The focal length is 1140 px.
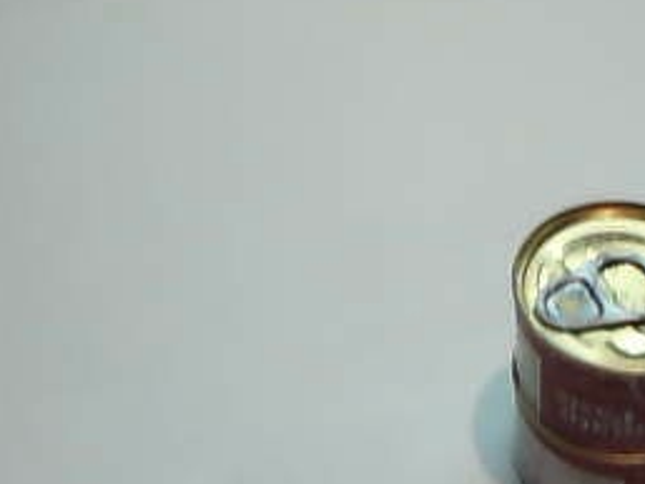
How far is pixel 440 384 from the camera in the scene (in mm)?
353

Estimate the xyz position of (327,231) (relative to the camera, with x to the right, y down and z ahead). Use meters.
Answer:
(0.002, -0.004, 0.403)

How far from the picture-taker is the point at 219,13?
506 millimetres

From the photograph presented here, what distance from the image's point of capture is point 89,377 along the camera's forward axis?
37.0 cm

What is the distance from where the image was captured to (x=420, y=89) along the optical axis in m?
0.454

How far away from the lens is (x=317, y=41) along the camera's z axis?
1.590 ft

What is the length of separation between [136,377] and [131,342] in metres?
0.015

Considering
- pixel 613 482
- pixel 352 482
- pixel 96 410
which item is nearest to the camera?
pixel 613 482

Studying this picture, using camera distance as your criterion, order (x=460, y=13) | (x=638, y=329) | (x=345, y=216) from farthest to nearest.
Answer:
(x=460, y=13) → (x=345, y=216) → (x=638, y=329)

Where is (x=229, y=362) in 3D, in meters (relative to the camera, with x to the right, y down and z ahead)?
(-0.029, 0.037, 0.368)

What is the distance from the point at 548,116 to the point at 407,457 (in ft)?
0.527

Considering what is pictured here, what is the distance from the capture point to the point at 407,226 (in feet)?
1.317

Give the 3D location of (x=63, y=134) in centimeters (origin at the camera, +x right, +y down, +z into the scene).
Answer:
(-10.2, -4.3, 45.7)

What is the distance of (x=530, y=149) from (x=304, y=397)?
0.135 meters

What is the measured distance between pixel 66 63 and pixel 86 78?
0.051 ft

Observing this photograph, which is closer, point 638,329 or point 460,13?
point 638,329

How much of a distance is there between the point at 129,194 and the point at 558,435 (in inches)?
7.93

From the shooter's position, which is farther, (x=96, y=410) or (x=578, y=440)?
(x=96, y=410)

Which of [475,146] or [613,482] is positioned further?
[475,146]

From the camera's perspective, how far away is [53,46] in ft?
1.640

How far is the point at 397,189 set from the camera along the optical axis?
0.415 meters

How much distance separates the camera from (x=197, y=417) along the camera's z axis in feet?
1.164

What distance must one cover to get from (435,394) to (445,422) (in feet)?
0.035
